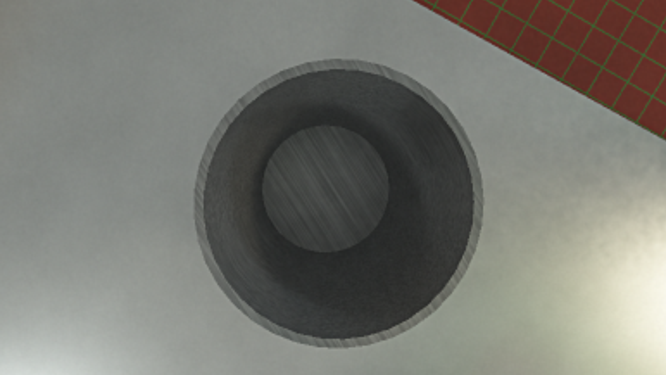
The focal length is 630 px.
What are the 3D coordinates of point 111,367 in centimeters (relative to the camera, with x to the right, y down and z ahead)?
(-10.5, 8.5, 28.4)

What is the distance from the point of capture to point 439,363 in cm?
29.3

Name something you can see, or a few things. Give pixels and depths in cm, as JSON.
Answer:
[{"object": "cup", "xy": [339, 203], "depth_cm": 28.2}]

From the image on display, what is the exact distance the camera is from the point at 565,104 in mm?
289

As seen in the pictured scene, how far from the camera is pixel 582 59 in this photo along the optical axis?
11.40 inches

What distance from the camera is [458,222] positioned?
20.7cm

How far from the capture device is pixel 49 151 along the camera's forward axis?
10.90 inches

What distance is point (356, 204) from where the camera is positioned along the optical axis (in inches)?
11.12

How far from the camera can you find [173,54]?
10.94 inches

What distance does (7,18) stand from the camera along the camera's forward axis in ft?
0.89

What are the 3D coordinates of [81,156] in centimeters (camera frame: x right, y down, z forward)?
(-11.4, -1.4, 27.8)

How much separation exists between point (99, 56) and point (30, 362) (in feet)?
0.48
